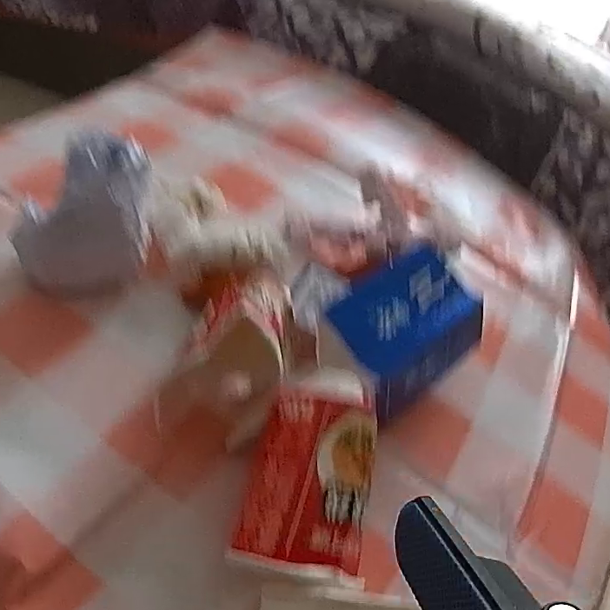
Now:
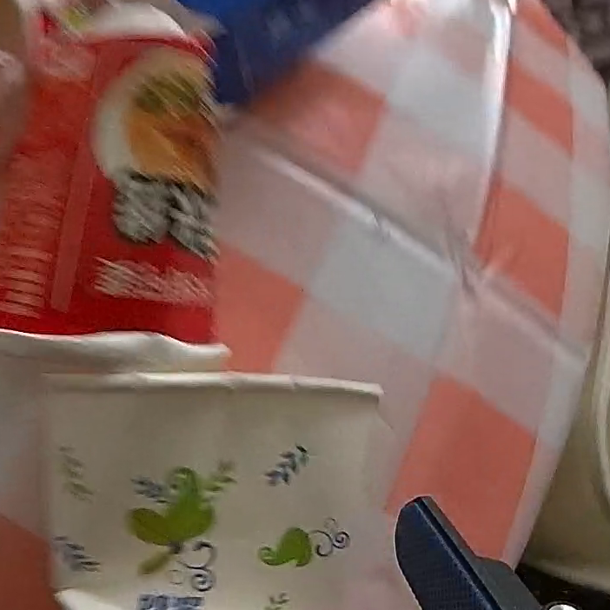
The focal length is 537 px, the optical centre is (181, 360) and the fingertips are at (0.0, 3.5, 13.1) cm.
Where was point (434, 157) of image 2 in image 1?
[499, 462]
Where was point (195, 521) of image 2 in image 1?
out of view
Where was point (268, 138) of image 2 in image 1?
[395, 451]
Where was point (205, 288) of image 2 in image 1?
[358, 546]
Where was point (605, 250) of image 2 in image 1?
out of view
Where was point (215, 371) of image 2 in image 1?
[358, 592]
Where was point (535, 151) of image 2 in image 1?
[573, 449]
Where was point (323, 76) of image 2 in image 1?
[433, 404]
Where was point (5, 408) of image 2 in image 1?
[218, 602]
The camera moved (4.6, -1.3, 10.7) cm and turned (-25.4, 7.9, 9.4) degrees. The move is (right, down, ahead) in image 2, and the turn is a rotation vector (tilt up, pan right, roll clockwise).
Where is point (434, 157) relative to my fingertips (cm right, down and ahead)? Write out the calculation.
Match in image 1: (499, 462)
Lens distortion: too large to triangulate
Estimated depth ≈ 20.4 cm
Right of the camera ≈ 11.0 cm
Down from the camera ≈ -8.8 cm
Offset = (right, down, depth) − fingertips = (11.0, -8.8, 20.4) − (0.0, 3.5, 13.1) = (11.0, -12.3, 7.3) cm
Would closing now pinch that exact spot? no
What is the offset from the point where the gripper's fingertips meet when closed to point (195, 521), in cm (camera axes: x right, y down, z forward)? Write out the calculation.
Match in image 1: out of view, so can't triangulate
Estimated depth ≈ 13.0 cm
Right of the camera = (x − centre x) × depth ÷ focal length = (195 − 181) × 13.0 ÷ 537 = 0.3 cm
Down from the camera = (y − centre y) × depth ÷ focal length = (521 − 360) × 13.0 ÷ 537 = 3.9 cm
Offset = (right, down, depth) − fingertips = (0.3, 3.9, 13.0) − (0.0, 3.5, 13.1) = (0.3, 0.4, -0.1) cm
Would closing now pinch that exact spot? yes
